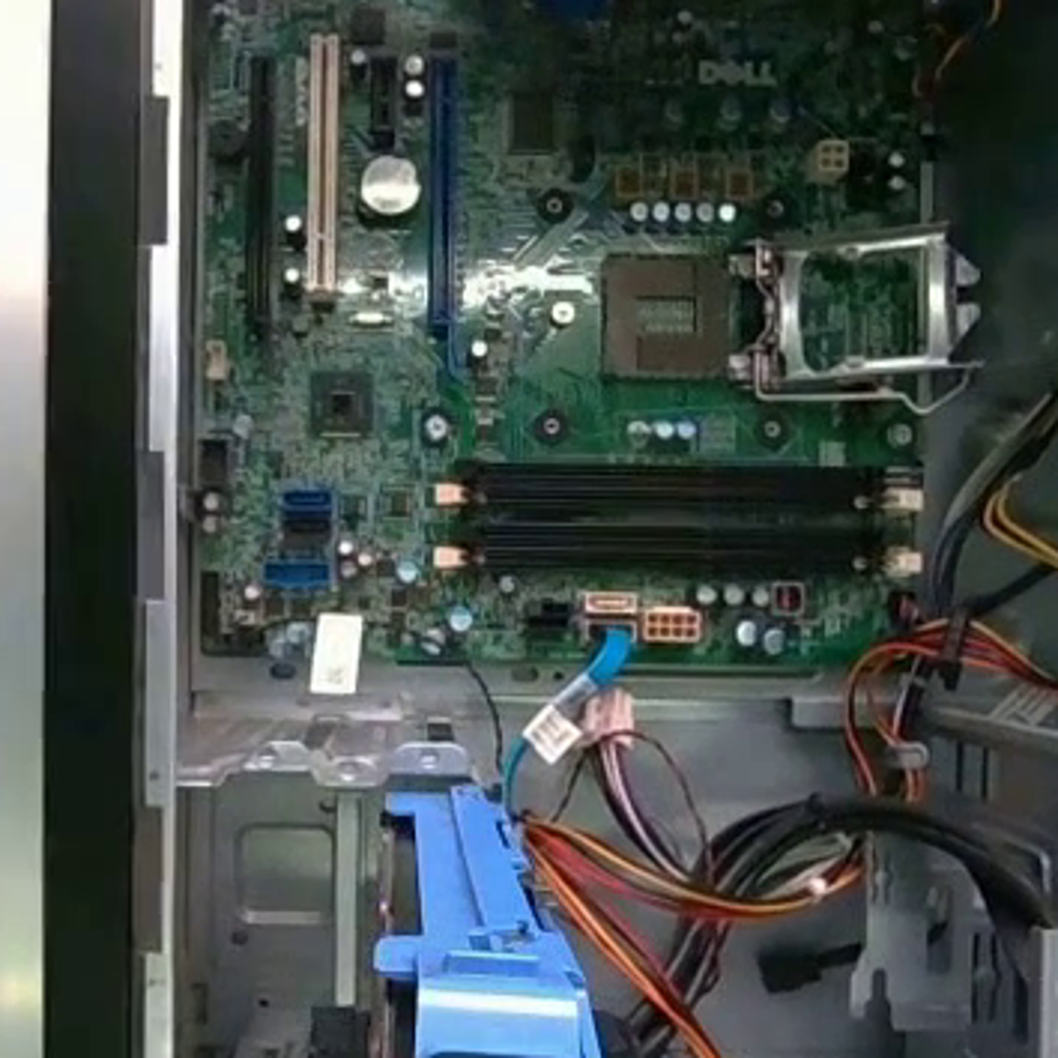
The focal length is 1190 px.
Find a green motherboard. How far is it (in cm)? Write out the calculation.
Pixel: (482, 204)
Edge pixels: (550, 661), (565, 4)
Size in the image = sqrt((565 - 550)^2 + (661 - 4)^2) = 657 px
True size ≈ 22.4 cm
Depth = focal length * true size / size in the image = 1190 * 22.4 / 657 = 40.6 cm
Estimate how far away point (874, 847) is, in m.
0.363
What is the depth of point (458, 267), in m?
0.403
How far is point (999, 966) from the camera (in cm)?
34.2
